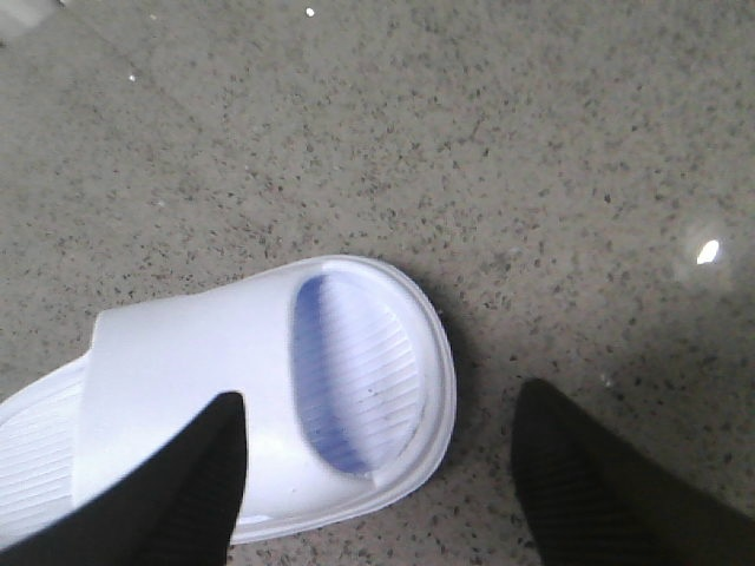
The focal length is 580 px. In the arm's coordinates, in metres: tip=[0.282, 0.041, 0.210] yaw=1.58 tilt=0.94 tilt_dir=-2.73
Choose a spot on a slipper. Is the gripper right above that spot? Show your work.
Slipper: at (332, 344)
Going straight down, the gripper lands at: (515, 476)
Gap right in the picture ≈ -0.057 m
Gap up in the picture ≈ 0.050 m
Picture right, in the arm's axes = (cos(yaw), sin(yaw)) = (cos(1.58), sin(1.58)) = (-0.009, 1.000)
Picture up, in the arm's axes = (-sin(yaw), cos(yaw)) = (-1.000, -0.009)
Move = gap right × picture right + gap up × picture up = -0.057 × (-0.009, 1.000) + 0.050 × (-1.000, -0.009) = (-0.049, -0.057) m
New position = tip + move = (0.282, 0.041) + (-0.049, -0.057) = (0.233, -0.016) m
Distance to move = √((-0.049)² + (-0.057)²) = 0.075 m
Lined up (within 0.02 m)? 0.075 ≥ 0.02, so no
